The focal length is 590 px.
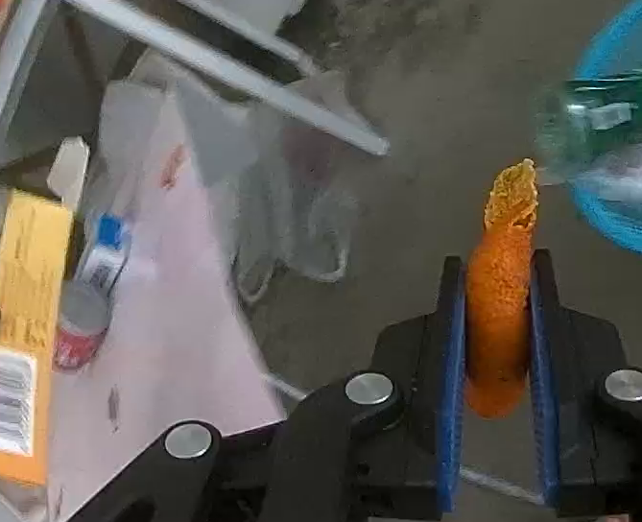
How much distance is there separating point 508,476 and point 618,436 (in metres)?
0.703

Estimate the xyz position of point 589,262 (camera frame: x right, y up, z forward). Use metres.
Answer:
(0.320, -0.009, 0.662)

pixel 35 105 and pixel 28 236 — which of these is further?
pixel 35 105

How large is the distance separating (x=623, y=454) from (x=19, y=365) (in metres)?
0.212

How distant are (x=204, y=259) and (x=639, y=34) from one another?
41.3cm

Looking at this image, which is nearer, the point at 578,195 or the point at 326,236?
the point at 578,195

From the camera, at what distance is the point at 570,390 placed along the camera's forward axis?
77 millimetres

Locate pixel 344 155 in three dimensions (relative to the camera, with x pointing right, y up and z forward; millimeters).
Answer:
(48, 215, 1205)

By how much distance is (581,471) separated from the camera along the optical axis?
6.7 cm

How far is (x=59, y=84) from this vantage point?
6.637ft

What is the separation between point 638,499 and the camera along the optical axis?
0.062 metres

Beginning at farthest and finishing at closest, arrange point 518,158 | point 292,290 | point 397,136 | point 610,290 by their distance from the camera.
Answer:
1. point 292,290
2. point 397,136
3. point 518,158
4. point 610,290

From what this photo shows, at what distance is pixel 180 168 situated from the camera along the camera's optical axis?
48.5 cm

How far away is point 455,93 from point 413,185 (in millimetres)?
175

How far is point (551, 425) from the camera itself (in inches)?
2.95

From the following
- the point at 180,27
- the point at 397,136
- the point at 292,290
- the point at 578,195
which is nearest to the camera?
the point at 578,195

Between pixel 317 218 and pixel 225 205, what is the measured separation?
0.381m

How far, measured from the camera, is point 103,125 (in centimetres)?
143.7

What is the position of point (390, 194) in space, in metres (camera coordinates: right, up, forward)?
(0.124, 0.119, 1.048)

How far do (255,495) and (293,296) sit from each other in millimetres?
1176

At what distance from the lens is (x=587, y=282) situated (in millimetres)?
659

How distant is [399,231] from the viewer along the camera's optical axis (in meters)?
0.998

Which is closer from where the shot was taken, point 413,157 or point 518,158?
point 518,158
